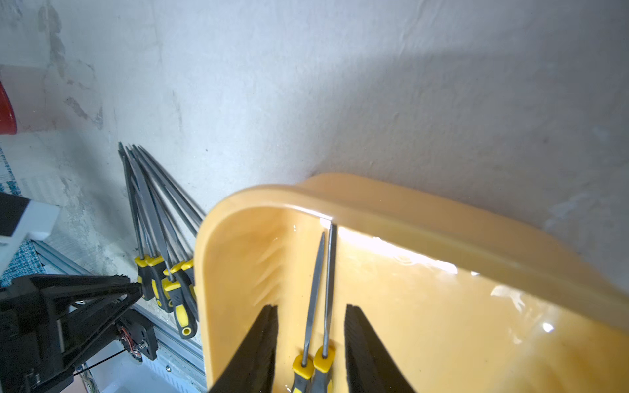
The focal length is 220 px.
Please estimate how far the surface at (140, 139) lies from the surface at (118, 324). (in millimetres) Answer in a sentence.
From the surface at (140, 139) to the surface at (118, 324) it is 311 millimetres.

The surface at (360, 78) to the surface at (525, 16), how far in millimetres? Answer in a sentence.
The actual distance between the surface at (360, 78) and the surface at (525, 16) is close to 60 millimetres.

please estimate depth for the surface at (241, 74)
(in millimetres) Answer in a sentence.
The depth of the surface at (241, 74) is 134 millimetres.

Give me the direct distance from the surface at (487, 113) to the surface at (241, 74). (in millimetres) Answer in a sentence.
Between the surface at (487, 113) and the surface at (241, 74), the distance is 128 millimetres.

